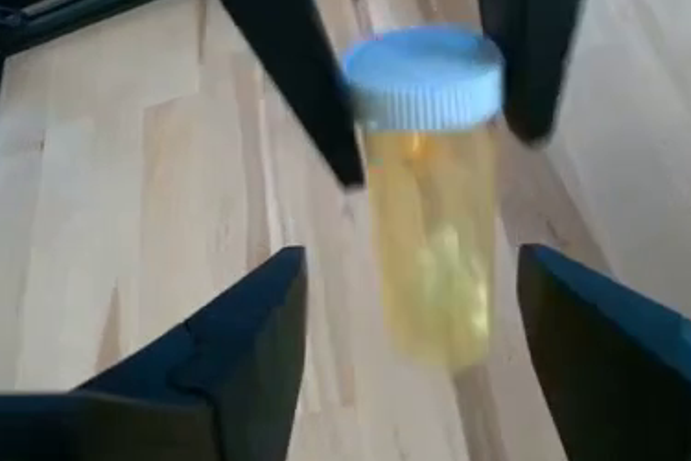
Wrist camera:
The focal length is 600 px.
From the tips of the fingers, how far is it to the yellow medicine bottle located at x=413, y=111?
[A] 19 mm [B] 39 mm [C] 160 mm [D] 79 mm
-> B
